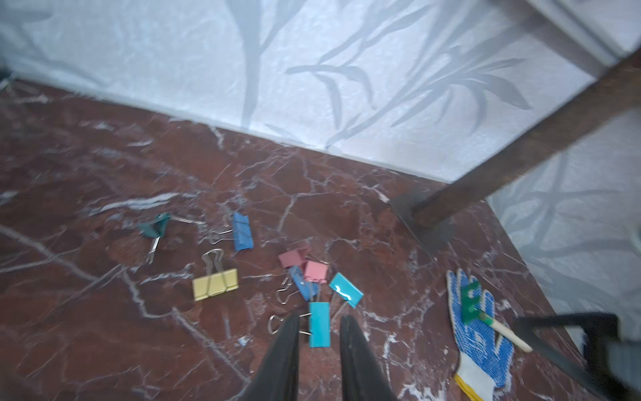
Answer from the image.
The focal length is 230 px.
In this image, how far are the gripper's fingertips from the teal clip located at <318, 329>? 23.3 centimeters
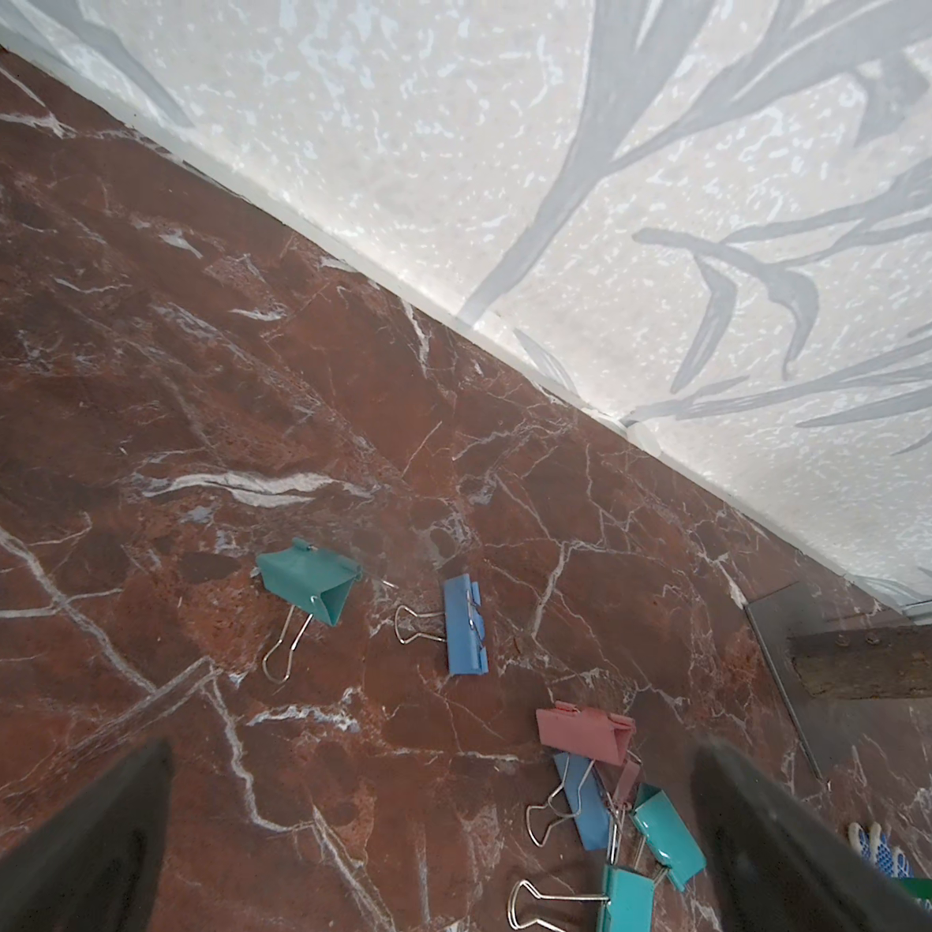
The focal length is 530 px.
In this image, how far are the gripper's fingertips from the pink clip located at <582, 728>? 24.1 centimeters
